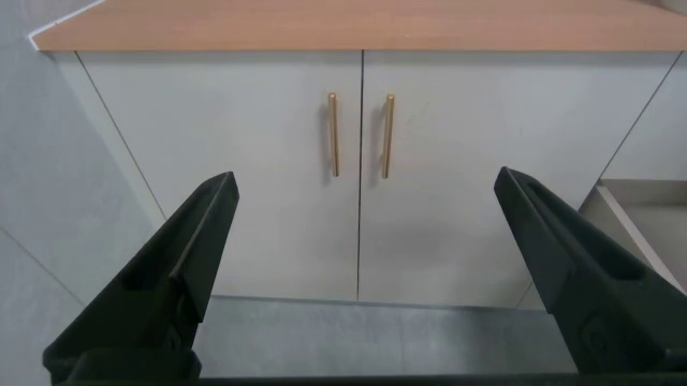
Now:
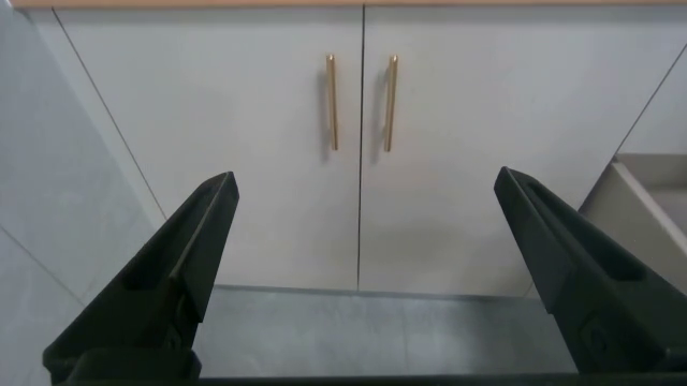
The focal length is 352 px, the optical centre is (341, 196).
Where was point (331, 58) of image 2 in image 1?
[332, 96]
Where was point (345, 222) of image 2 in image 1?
[345, 239]
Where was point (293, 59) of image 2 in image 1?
[297, 95]
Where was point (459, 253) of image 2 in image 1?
[454, 267]
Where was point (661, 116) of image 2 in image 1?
[640, 146]
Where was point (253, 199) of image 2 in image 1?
[258, 218]
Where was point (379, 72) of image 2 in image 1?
[377, 107]
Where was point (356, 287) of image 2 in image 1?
[356, 297]
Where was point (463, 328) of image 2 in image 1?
[458, 337]
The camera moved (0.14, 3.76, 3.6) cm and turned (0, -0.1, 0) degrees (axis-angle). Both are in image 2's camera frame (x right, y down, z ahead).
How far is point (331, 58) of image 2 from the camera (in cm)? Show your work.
In image 1: (332, 96)
Lens distortion: small
Corrected for the turn = (332, 96) rotated by (0, 0.1, 0) degrees = (333, 96)
Disparity in y = 96 - 58 = 38 px
Pixels from centre = 96 - 196 = -100 px
Depth = (focal length · move down - pixels from centre · move ahead) / disparity = (352 · 3.76 - (-100) · 3.6) / 38 = (1323.52 - (-360)) / 38 = 1683.52 / 38 = 44.3 cm
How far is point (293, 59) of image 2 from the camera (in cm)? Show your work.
In image 1: (297, 95)
Lens distortion: small
Corrected for the turn = (297, 95) rotated by (0, 0.1, 0) degrees = (298, 95)
Disparity in y = 95 - 59 = 36 px
Pixels from centre = 95 - 196 = -101 px
Depth = (focal length · move down - pixels from centre · move ahead) / disparity = (352 · 3.76 - (-101) · 3.6) / 36 = (1323.52 - (-363.6)) / 36 = 1687.12 / 36 = 46.9 cm
